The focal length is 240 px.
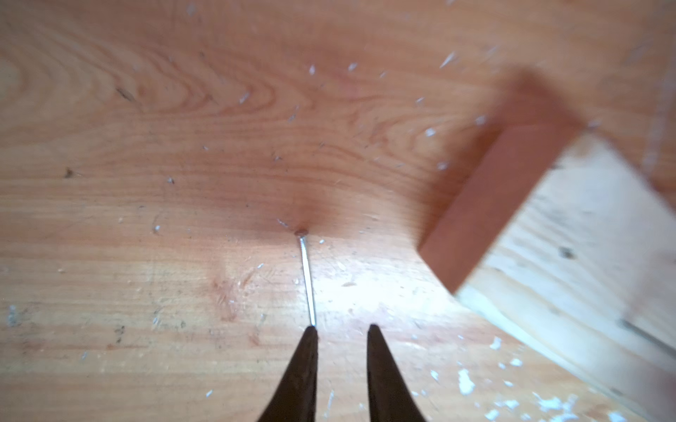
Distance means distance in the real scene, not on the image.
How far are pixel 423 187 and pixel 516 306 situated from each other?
6.4cm

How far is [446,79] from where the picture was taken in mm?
115

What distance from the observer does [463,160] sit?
0.125 metres

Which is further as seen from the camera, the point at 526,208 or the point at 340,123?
the point at 340,123

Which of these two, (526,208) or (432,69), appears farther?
(432,69)

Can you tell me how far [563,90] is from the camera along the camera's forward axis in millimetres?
123

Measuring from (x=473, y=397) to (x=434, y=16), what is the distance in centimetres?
22.2

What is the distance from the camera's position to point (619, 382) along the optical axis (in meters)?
0.119

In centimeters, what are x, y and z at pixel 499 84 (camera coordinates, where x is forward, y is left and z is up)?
(11.9, -7.9, 5.6)

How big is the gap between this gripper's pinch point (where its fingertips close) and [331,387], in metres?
0.083

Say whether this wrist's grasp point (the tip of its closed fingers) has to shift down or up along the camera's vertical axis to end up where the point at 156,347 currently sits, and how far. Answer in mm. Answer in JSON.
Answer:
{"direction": "down", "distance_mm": 25}

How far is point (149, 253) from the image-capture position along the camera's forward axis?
12.1cm

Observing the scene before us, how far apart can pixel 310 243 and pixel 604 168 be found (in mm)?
128

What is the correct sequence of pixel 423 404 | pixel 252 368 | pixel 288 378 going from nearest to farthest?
pixel 288 378 → pixel 252 368 → pixel 423 404

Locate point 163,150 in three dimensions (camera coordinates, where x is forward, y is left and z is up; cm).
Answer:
(11.1, 8.4, 2.3)

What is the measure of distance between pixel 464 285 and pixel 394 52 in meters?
0.101

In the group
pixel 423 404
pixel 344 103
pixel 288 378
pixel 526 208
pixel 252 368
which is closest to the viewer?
pixel 288 378

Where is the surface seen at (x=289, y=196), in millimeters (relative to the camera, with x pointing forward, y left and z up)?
(121, 27, 4)

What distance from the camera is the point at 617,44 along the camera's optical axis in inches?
4.77

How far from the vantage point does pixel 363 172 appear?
122mm

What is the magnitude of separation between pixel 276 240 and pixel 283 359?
0.238 ft

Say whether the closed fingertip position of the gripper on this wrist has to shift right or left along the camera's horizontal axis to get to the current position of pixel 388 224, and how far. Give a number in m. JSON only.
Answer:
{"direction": "right", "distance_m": 0.025}

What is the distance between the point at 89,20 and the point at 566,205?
0.672ft

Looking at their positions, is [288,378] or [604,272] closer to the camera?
[288,378]

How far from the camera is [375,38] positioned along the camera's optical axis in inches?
4.27

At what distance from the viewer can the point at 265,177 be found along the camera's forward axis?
0.118m

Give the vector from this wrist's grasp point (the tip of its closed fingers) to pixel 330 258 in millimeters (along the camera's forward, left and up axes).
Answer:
(36, 6, 22)
